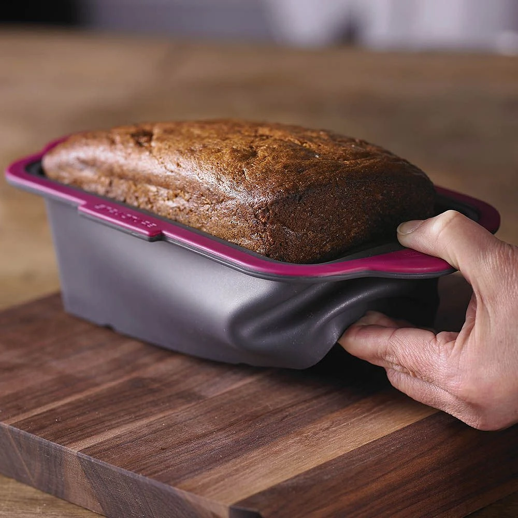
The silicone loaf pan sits 67 cm from the camera.
